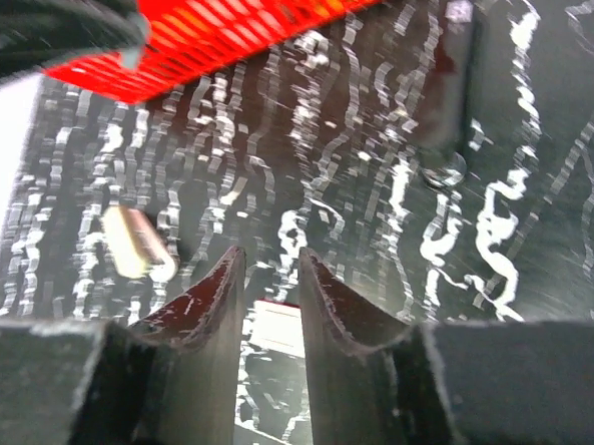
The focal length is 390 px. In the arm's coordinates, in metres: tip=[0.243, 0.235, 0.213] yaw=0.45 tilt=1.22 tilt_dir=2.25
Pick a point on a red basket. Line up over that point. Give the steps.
Red basket: pixel (211, 14)
Spot straight below the gripper: (407, 291)
Error right in the image ≈ -0.126 m
Error up in the image ≈ 0.251 m
Image right, in the arm's axes = (cos(yaw), sin(yaw)) = (cos(0.45), sin(0.45)) = (0.900, 0.435)
Image up, in the arm's axes = (-sin(yaw), cos(yaw)) = (-0.435, 0.900)
Move = error right × image right + error up × image up = -0.126 × (0.900, 0.435) + 0.251 × (-0.435, 0.900) = (-0.223, 0.171) m
Target = tip + move = (0.243, 0.235) + (-0.223, 0.171) = (0.020, 0.406) m
Distance to move = √((-0.223)² + 0.171²) = 0.281 m
Already lined up (within 0.02 m)? 0.281 ≥ 0.02, so no
